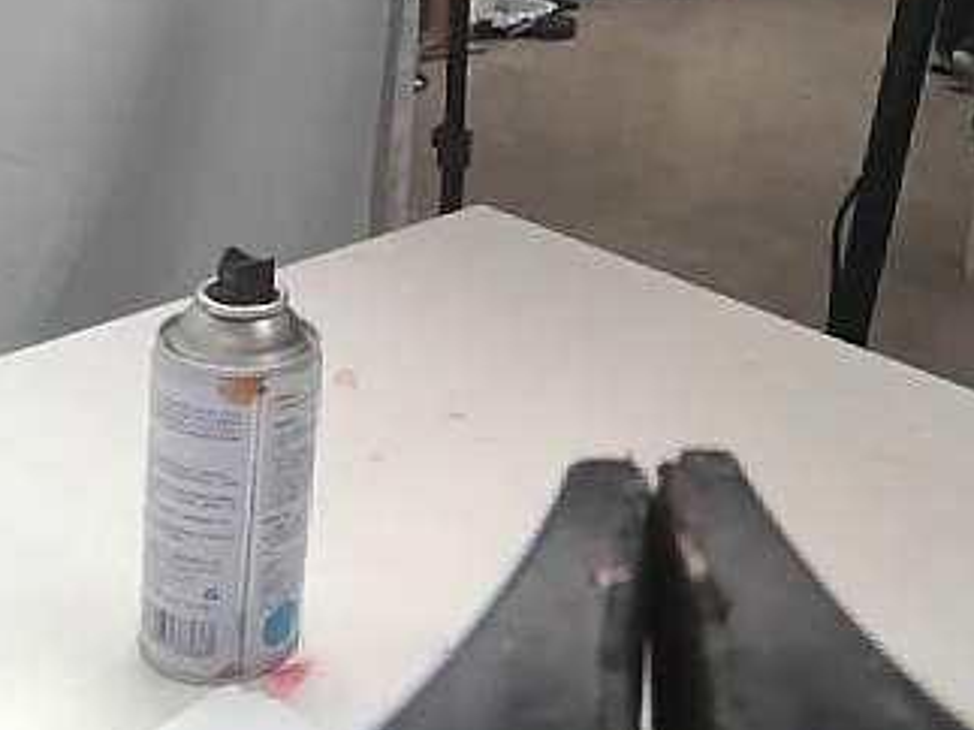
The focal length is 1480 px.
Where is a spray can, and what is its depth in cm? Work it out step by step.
Pixel: (236, 360)
Edge pixels: (218, 681), (243, 253)
Size in the image = sqrt((243 - 218)^2 + (681 - 253)^2) = 429 px
True size ≈ 16.3 cm
Distance from the camera = focal length * true size / size in the image = 1480 * 16.3 / 429 = 56.2 cm
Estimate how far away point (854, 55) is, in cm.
541.3
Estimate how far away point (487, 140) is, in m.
3.93
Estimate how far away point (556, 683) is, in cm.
8.1
